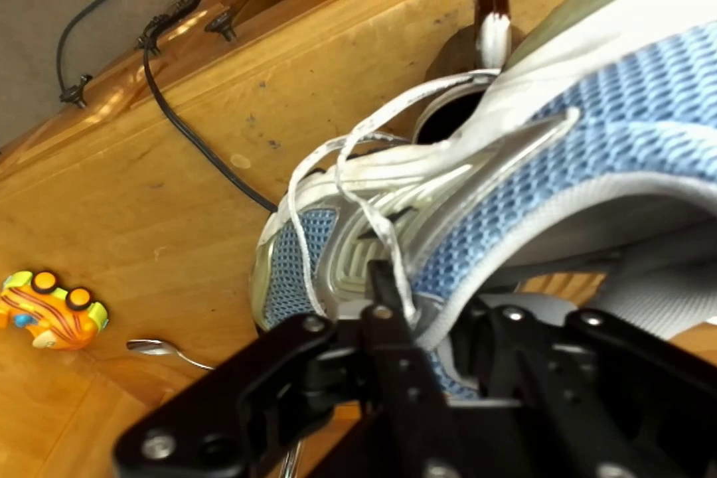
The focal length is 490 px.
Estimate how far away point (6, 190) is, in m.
0.50
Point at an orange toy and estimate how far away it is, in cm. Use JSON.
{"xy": [54, 311], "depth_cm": 57.8}
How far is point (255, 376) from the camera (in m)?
0.10
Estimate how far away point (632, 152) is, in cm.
12.1
